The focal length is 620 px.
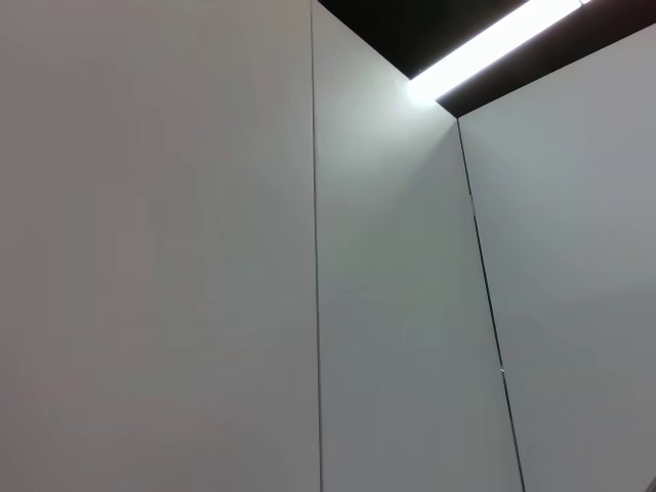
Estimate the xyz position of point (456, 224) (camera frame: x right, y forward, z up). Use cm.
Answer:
(23.3, 107.6, 4.1)

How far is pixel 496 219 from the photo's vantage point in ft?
3.71

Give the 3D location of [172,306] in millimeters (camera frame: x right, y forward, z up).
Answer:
(-132, 557, -52)

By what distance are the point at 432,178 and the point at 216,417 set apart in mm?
636

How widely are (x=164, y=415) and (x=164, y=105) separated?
0.31m

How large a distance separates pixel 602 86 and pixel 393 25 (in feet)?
6.74

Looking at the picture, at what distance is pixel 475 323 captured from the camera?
3.297 feet

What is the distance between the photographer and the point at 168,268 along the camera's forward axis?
568 mm

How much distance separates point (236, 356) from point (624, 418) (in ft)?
1.93

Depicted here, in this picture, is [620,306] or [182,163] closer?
[182,163]

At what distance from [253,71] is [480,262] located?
553mm

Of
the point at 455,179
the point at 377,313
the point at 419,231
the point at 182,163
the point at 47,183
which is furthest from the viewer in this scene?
the point at 455,179

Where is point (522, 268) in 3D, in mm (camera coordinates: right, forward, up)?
(340, 1062, -33)

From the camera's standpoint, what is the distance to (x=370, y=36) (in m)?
2.97

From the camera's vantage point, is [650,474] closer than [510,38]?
Yes

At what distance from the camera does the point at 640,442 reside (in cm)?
85.0

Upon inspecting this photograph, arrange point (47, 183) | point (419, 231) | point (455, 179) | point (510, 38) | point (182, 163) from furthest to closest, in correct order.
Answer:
1. point (510, 38)
2. point (455, 179)
3. point (419, 231)
4. point (182, 163)
5. point (47, 183)

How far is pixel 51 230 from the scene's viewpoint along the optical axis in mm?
496

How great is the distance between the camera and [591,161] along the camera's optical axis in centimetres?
100.8

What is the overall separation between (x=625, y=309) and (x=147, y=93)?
0.72 metres

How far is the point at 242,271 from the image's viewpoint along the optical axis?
0.64 metres

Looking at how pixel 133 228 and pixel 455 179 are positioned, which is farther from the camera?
pixel 455 179

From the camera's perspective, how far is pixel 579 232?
39.16 inches
